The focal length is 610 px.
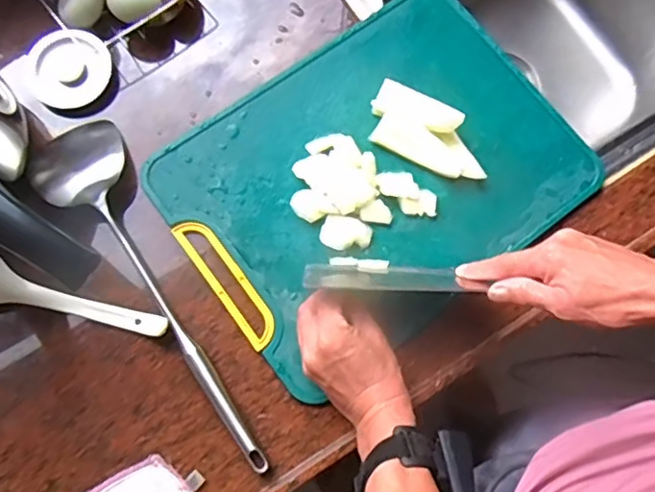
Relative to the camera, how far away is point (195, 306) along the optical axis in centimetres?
58.3

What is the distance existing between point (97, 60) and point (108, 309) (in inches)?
10.17

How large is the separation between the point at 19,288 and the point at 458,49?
0.503m

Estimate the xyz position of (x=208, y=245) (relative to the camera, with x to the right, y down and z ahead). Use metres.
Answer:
(-0.116, 0.000, 0.596)

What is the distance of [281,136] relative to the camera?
631 mm

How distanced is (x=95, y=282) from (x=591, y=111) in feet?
2.494

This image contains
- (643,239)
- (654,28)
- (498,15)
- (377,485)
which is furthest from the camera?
(498,15)

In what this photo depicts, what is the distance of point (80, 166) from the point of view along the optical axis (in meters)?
0.606

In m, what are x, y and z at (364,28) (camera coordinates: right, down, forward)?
(0.040, -0.236, 0.661)

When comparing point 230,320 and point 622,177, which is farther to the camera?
point 622,177

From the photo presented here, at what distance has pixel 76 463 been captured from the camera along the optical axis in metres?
0.549

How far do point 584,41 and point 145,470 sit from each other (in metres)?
0.836

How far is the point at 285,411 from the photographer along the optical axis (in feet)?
1.863

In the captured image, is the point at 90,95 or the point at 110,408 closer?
the point at 110,408

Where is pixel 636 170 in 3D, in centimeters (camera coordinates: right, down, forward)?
(32.8, -8.0, 64.6)

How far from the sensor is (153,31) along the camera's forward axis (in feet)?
2.131

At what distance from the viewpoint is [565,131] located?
0.643 metres

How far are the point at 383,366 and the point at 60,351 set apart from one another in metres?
0.303

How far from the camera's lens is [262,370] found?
1.885 feet

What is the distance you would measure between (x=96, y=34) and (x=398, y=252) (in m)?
0.387

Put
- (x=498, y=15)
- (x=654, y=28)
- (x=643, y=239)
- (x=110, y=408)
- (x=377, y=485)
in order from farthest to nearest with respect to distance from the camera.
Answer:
1. (x=498, y=15)
2. (x=654, y=28)
3. (x=643, y=239)
4. (x=110, y=408)
5. (x=377, y=485)

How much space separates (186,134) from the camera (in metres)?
0.619

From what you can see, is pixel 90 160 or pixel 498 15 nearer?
pixel 90 160
